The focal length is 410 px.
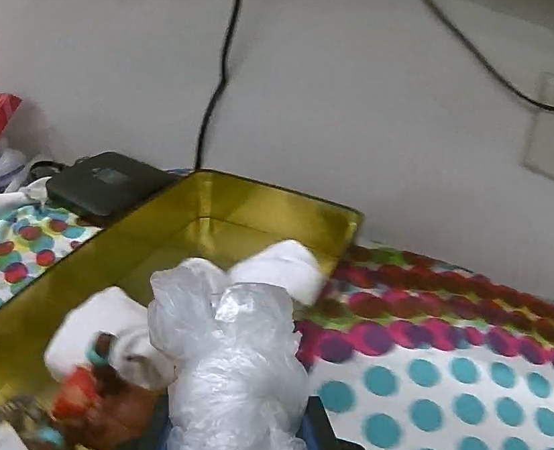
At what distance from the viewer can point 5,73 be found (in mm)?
474

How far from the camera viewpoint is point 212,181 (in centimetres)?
36.4

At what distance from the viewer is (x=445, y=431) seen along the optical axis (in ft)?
0.707

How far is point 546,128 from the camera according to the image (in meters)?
0.286

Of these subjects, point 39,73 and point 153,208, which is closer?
point 153,208

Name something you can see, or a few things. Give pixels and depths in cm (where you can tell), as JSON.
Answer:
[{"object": "gold tin box", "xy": [17, 317], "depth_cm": 20.8}, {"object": "crumpled clear plastic bag", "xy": [239, 404]}]

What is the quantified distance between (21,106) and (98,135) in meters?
0.156

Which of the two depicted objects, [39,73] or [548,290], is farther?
[39,73]

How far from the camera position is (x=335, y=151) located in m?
0.378

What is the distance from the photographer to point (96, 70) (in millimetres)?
427

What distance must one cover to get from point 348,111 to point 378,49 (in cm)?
6.4

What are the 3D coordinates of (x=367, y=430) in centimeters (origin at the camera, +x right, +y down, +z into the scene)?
(5.5, 11.7, 21.4)

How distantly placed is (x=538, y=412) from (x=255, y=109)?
35.1 cm

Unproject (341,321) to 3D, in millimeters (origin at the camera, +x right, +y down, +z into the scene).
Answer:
(48, 69, 293)

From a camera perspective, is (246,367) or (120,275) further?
(120,275)

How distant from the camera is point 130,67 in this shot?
412 mm

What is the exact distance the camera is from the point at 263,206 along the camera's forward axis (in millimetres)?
354

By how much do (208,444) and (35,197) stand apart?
38.7cm
